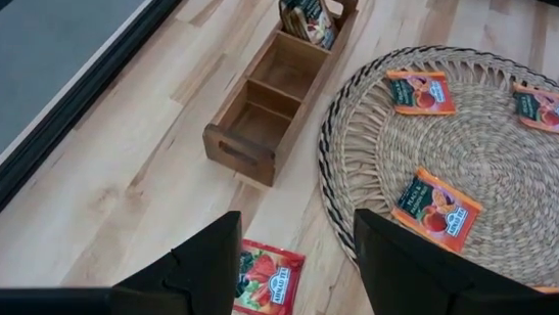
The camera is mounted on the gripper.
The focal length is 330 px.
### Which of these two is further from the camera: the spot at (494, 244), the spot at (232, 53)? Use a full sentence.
Measured from the camera, the farther of the spot at (494, 244) and the spot at (232, 53) is the spot at (232, 53).

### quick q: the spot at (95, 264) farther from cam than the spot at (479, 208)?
no

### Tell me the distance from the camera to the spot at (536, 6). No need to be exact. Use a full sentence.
The camera's distance to the spot at (536, 6) comes out to 52 cm.

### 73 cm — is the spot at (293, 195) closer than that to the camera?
yes

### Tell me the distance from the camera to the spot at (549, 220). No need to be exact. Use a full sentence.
The camera is separated from the spot at (549, 220) by 35 cm.

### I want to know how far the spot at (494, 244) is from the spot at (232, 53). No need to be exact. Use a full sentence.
The segment joining the spot at (494, 244) and the spot at (232, 53) has a length of 37 cm.

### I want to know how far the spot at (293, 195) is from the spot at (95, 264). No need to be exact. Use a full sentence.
Measured in 3D, the distance from the spot at (293, 195) to the spot at (95, 264) is 20 cm.

